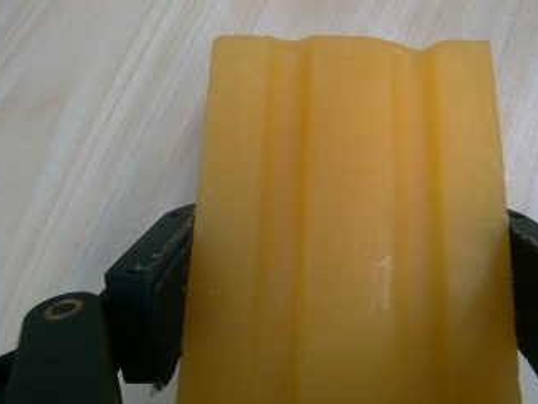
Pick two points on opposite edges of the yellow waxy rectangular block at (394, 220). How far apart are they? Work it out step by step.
Real size ≈ 6.3 cm
Edge pixels: (195, 220), (506, 220)
Apparent size = 506 - 195 = 311 px
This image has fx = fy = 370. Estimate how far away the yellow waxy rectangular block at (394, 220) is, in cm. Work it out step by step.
Distance from the camera = focal length · real size / apparent size = 370 · 6.3 / 311 = 7.5 cm
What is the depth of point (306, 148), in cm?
7.5
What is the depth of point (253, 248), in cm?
7.3
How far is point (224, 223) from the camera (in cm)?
7.4
